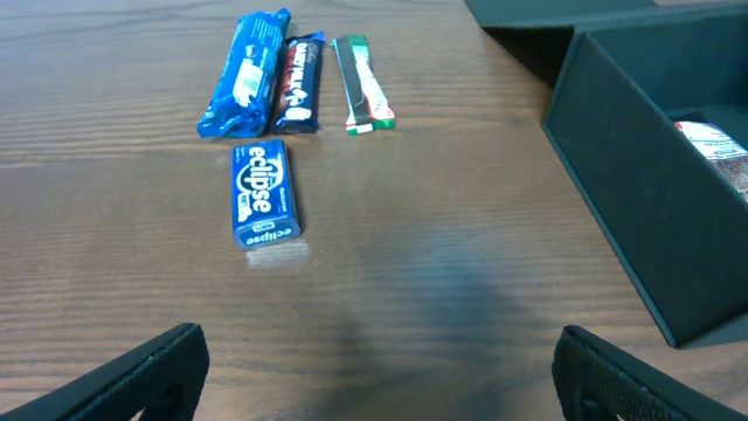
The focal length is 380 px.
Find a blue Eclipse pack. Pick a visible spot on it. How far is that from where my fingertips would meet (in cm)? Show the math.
Where the fingertips would meet: pixel (373, 345), depth: about 9.5 cm
Blue Eclipse pack: pixel (263, 206), depth: about 23.7 cm
Forward = object depth - fingertip depth = 23.7 - 9.5 = 14.2 cm
Right of the fingertips: about -7.0 cm
Down from the fingertips: about -3.7 cm
Distance = sqrt(forward^2 + right^2 + down^2) = sqrt(14.2^2 + (-7.0)^2 + (-3.7)^2) = 16.3 cm
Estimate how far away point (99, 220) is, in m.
0.269
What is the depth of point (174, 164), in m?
0.299
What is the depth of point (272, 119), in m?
0.307
